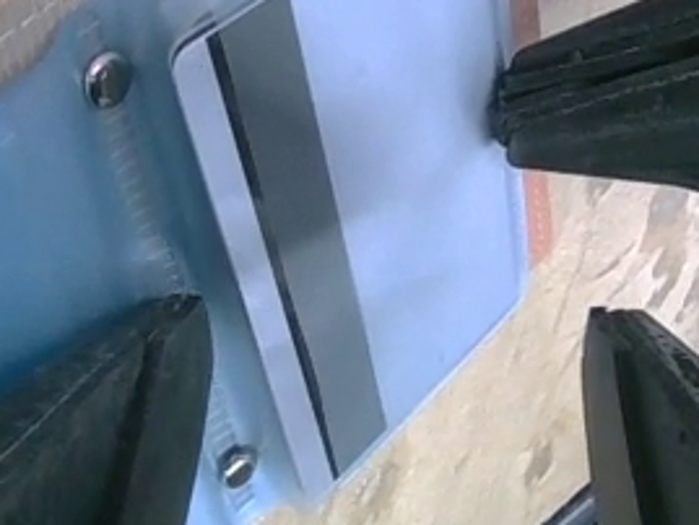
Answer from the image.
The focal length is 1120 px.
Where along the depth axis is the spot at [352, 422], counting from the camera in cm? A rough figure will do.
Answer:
approximately 18 cm
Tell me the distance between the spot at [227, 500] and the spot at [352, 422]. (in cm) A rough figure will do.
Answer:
approximately 2 cm
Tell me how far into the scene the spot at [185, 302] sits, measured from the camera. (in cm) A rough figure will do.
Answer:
approximately 14 cm
